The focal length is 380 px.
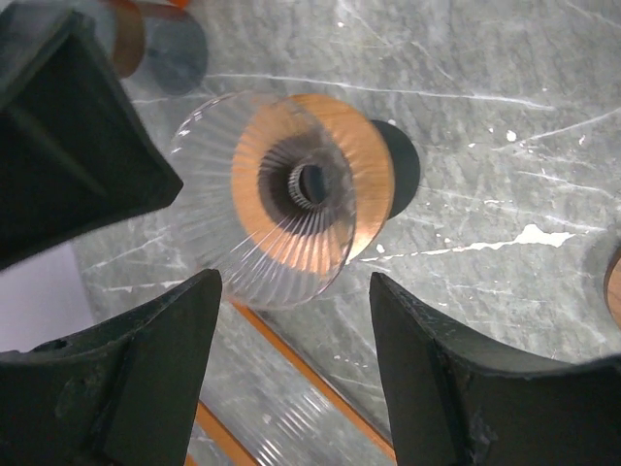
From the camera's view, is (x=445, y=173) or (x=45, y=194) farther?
(x=445, y=173)

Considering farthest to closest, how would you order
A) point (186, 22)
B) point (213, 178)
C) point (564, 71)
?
point (186, 22) → point (564, 71) → point (213, 178)

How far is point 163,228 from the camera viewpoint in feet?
1.534

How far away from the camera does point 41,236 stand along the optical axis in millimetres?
102

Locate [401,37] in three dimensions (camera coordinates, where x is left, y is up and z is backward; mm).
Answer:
(-76, 164, -312)

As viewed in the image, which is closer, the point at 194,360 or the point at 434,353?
the point at 434,353

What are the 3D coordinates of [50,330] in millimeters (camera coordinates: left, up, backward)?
(371, -136, -540)

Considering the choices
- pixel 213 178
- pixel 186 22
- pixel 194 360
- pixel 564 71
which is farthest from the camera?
pixel 186 22

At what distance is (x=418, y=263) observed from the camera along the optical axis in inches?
13.55

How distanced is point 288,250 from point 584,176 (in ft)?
0.749

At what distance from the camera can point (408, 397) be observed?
0.367ft

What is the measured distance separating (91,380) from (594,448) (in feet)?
0.258

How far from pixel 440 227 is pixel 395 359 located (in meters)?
0.224

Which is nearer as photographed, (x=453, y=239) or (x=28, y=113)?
(x=28, y=113)

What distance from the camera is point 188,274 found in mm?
464

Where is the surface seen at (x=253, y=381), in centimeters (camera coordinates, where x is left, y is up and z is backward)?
(6.7, -17.5, -45.5)

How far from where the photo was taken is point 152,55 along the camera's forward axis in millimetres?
343

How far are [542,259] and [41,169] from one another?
329mm

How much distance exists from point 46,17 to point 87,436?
0.085 m

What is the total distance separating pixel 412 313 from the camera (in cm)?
11.7

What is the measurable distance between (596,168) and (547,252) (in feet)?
0.231

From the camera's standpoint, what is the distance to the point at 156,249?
0.480 metres

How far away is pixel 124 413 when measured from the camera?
84 millimetres
